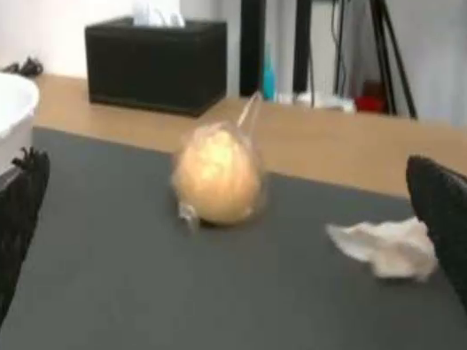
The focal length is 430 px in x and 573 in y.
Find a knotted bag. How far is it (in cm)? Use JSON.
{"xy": [218, 175], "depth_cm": 37.4}
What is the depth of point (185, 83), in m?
0.648
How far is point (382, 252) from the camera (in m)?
0.328
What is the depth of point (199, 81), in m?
0.648
